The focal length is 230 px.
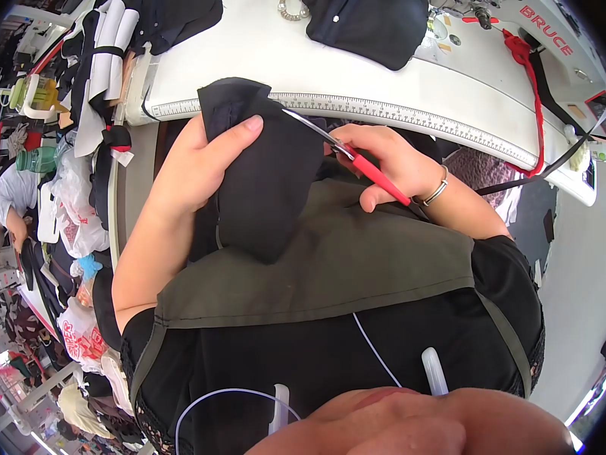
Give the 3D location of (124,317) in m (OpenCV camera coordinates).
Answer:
(-0.242, 0.122, 0.232)

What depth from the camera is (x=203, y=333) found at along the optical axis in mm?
185

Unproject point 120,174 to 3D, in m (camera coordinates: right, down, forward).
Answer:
(-0.379, -0.115, 0.370)

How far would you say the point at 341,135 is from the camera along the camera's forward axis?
0.689ft

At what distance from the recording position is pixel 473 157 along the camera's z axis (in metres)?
0.760

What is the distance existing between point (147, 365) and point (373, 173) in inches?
11.17

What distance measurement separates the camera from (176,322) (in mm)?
183

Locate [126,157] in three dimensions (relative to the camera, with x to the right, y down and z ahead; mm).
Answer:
(-355, -147, 359)

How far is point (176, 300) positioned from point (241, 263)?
77 mm

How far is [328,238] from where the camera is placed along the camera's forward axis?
0.752 feet

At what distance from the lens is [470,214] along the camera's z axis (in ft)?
0.806

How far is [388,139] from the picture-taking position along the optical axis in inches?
8.29

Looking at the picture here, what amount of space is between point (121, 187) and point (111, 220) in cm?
7.3

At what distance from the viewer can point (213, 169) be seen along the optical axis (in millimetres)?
161

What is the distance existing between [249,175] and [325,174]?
0.268m

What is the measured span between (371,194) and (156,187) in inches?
7.42

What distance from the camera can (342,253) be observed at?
0.701 feet
